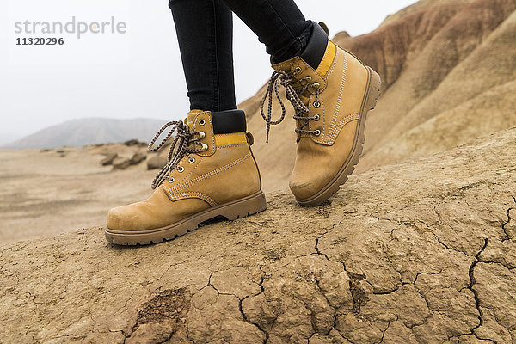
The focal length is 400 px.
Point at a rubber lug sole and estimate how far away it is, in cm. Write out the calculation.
Position in the image: (189, 222)
Endpoints: (108, 241), (265, 201)
Size in pixels = √((265 − 108)² + (241 − 201)²) = 162 px
Physical size ≈ 27.2 cm
Depth = focal length × physical size ÷ size in pixels = 400 × 27.2 ÷ 162 = 67.2 cm
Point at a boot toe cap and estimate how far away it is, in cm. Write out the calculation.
Position in the image: (308, 186)
Endpoints: (291, 190), (330, 179)
Size in pixels = √((330 − 291)² + (190 − 179)²) = 41 px
Physical size ≈ 6.7 cm
Depth = focal length × physical size ÷ size in pixels = 400 × 6.7 ÷ 41 = 65.4 cm
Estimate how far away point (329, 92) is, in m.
0.67
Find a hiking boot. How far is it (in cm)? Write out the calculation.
Position in the image: (324, 114)
Endpoints: (321, 202), (324, 25)
Size in pixels = √((324 − 321)² + (202 − 25)²) = 177 px
Physical size ≈ 29.6 cm
Depth = focal length × physical size ÷ size in pixels = 400 × 29.6 ÷ 177 = 66.9 cm
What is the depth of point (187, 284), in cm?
53.6
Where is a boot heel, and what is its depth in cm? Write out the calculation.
Position in the image: (244, 206)
Endpoints: (220, 215), (265, 199)
Size in pixels = √((265 − 220)² + (215 − 199)²) = 48 px
Physical size ≈ 8.4 cm
Depth = focal length × physical size ÷ size in pixels = 400 × 8.4 ÷ 48 = 70.0 cm
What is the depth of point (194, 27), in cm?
63.8
